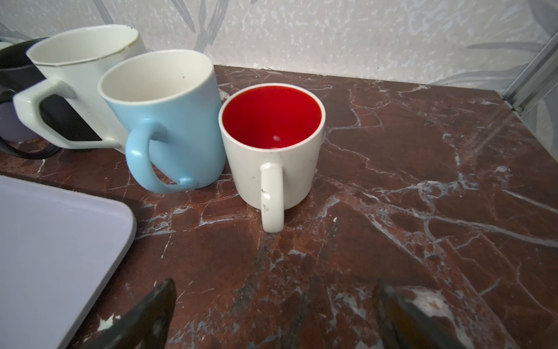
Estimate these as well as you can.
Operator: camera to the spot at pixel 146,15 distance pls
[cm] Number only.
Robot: 40.8
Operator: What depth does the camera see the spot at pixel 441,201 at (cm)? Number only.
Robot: 19.9
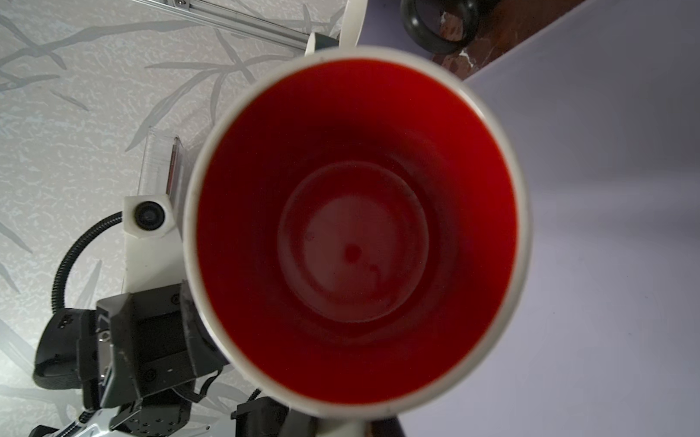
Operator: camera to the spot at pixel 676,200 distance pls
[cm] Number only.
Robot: 13.2
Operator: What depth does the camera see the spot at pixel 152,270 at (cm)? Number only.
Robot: 22.9
